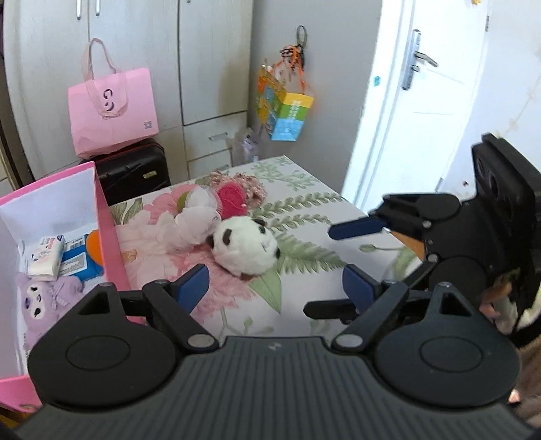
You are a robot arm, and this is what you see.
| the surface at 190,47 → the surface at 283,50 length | 15.4 in |
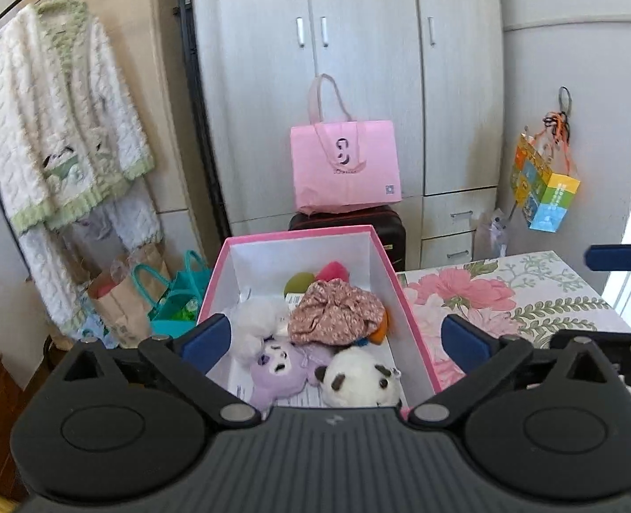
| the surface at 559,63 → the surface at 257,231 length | 46.3 in |
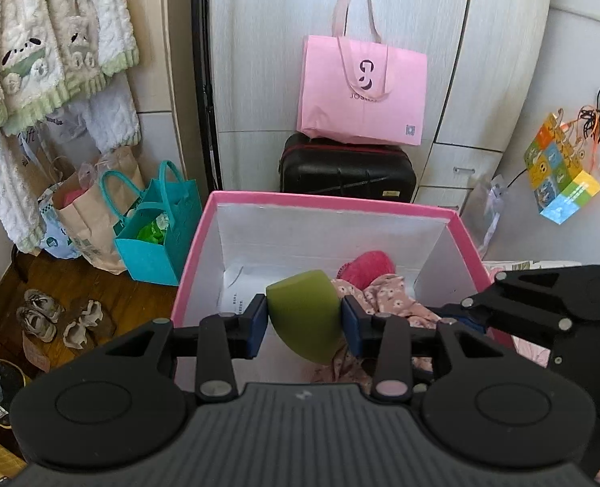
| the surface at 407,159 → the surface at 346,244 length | 24.4 in |
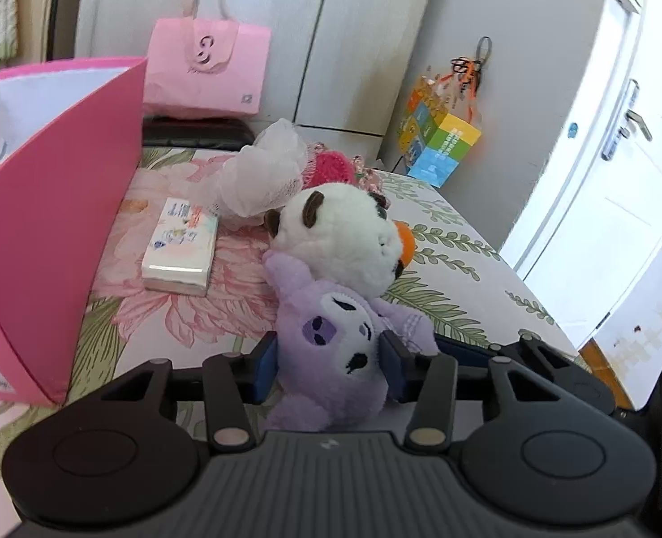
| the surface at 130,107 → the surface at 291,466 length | 11.2 in |
